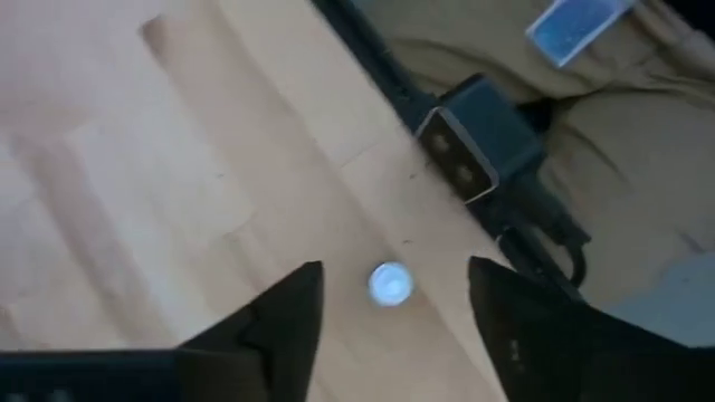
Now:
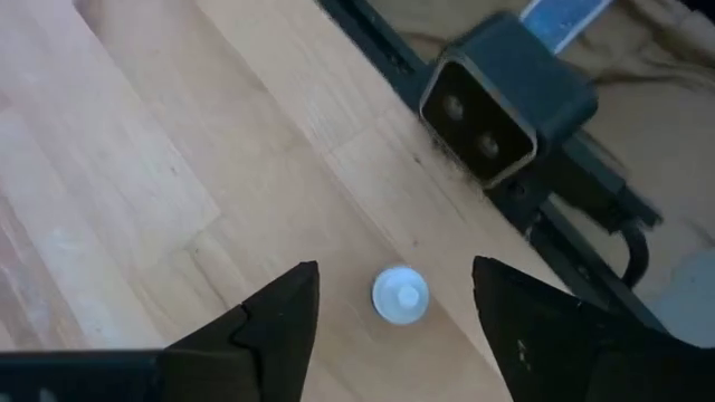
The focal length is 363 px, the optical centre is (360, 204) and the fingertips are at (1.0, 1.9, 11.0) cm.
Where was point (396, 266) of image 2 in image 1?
[391, 258]
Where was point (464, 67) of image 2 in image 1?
[445, 121]
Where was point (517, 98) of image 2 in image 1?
[485, 147]
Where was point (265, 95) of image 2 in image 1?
[292, 116]
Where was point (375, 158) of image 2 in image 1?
[379, 172]
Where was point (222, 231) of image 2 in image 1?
[257, 226]
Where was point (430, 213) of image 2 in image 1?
[421, 219]
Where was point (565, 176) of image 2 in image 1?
[523, 202]
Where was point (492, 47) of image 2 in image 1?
[470, 105]
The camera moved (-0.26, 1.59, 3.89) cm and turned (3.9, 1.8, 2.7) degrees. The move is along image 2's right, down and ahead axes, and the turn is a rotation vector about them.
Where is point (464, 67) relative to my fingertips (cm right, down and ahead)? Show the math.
Match in image 1: (445, 121)
Lens distortion: small
Without the rotation = (445, 121) rotated by (-3.9, -1.8, -2.7) degrees = (429, 144)
Disparity in y = 144 - 67 = 77 px
Pixels from centre = 144 - 204 = -60 px
Depth = (focal length · move down - pixels from centre · move ahead) / disparity = (363 · 1.59 - (-60) · 3.89) / 77 = (577.17 - (-233.4)) / 77 = 810.57 / 77 = 10.5 cm
Right of the camera = (x - centre x) · depth / focal length = (464 - 360) · 10.5 / 363 = 3.0 cm
Down from the camera = (y - centre y) · depth / focal length = (67 - 204) · 10.5 / 363 = -4.0 cm
Offset = (right, down, depth) - fingertips = (3.0, -4.0, 10.5) - (1.0, 1.9, 11.0) = (2.0, -5.9, -0.5) cm
Is that point where the fingertips would close? no
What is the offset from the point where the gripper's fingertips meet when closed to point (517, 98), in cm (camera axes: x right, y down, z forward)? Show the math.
Match in image 1: (485, 147)
Lens distortion: small
Without the rotation = (485, 147) rotated by (-3.9, -1.8, -2.7) degrees = (469, 167)
Disparity in y = 167 - 98 = 69 px
Pixels from centre = 167 - 204 = -37 px
Depth = (focal length · move down - pixels from centre · move ahead) / disparity = (363 · 1.59 - (-37) · 3.89) / 69 = (577.17 - (-143.93)) / 69 = 721.1 / 69 = 10.5 cm
Right of the camera = (x - centre x) · depth / focal length = (517 - 360) · 10.5 / 363 = 4.5 cm
Down from the camera = (y - centre y) · depth / focal length = (98 - 204) · 10.5 / 363 = -3.1 cm
Offset = (right, down, depth) - fingertips = (4.5, -3.1, 10.5) - (1.0, 1.9, 11.0) = (3.5, -5.0, -0.5) cm
Is that point where the fingertips would close? no
